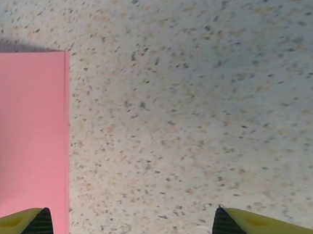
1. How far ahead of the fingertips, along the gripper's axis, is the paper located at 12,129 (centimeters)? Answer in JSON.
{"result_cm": 11.7}
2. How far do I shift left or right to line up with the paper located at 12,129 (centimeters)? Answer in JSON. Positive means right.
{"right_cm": -8.8}
